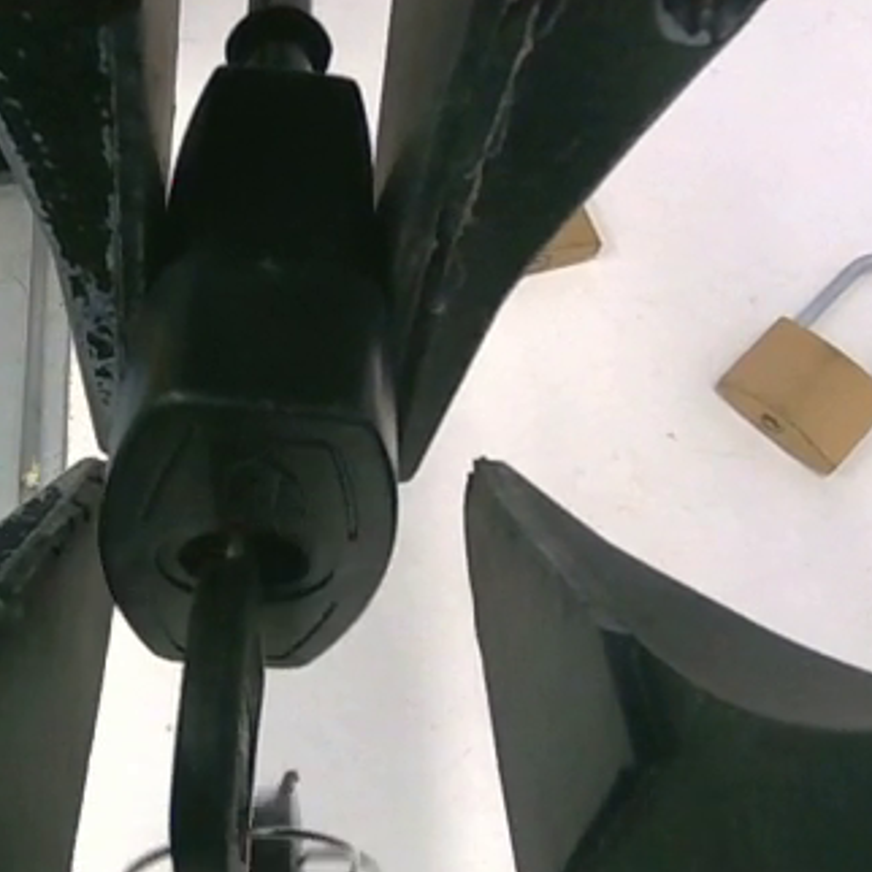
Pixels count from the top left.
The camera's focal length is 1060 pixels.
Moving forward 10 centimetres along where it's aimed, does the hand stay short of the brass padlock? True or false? true
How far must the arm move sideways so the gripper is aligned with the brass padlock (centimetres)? right: 20.7
